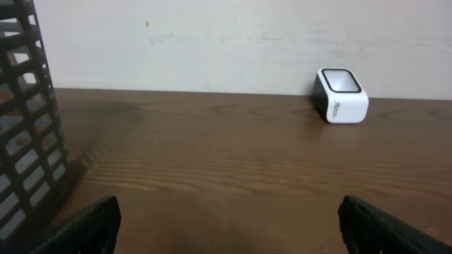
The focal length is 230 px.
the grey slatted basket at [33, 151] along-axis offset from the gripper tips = 13 cm
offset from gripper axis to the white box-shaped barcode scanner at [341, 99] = right by 23 cm; down by 8 cm
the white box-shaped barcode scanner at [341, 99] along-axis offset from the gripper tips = 37 cm
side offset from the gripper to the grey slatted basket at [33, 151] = left by 20 cm
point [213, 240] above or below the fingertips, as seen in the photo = below
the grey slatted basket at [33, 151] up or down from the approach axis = down
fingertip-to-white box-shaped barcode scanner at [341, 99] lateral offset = right by 23 cm
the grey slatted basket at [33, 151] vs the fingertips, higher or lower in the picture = higher
